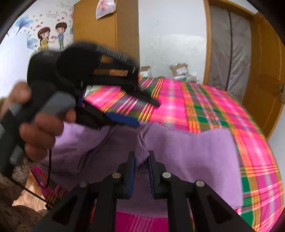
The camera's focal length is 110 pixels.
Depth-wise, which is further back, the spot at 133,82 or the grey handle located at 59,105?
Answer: The spot at 133,82.
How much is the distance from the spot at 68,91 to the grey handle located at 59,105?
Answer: Approximately 22 mm.
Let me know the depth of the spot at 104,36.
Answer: Approximately 873 mm.
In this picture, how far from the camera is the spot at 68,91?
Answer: Approximately 98 mm.
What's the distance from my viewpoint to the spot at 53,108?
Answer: Approximately 79 mm.
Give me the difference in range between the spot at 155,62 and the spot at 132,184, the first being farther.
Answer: Approximately 1312 mm.
